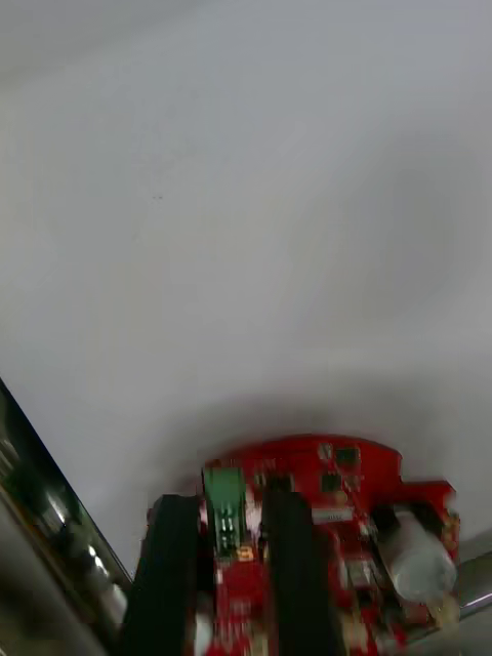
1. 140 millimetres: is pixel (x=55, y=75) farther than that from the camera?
no
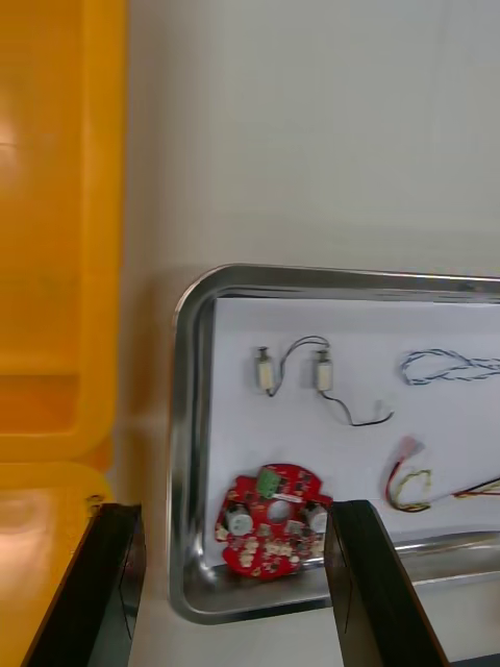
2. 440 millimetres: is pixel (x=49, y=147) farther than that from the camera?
no
